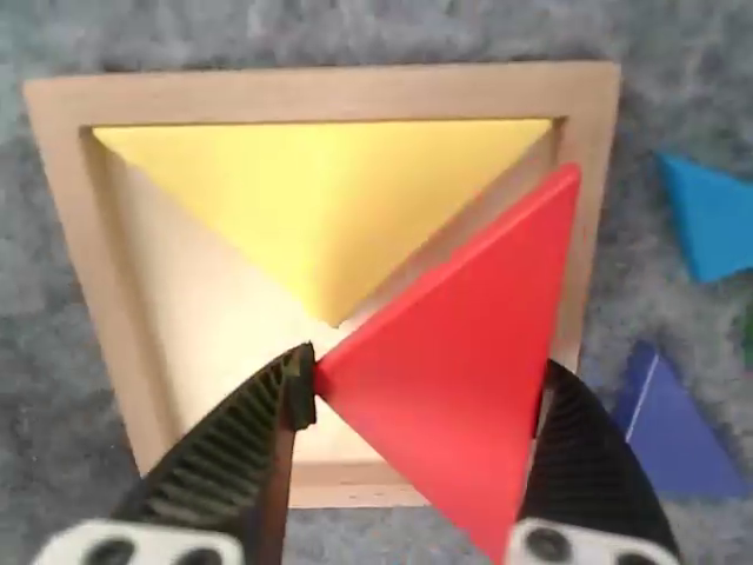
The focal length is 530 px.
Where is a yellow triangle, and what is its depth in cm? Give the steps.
Location: (331, 199)
Edges: (322, 122), (326, 322)
Span in the image = sqrt((326 - 322)**2 + (322 - 122)**2) = 200 px
True span ~ 4.6 cm
Distance = focal length * true span / span in the image = 530 * 4.6 / 200 = 12.2 cm
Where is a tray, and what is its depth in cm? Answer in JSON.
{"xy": [318, 92], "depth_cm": 10.9}
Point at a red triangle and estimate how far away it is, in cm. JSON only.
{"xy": [459, 365], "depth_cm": 11.1}
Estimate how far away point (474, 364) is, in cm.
11.0
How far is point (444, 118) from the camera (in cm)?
10.8
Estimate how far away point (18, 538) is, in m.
0.182
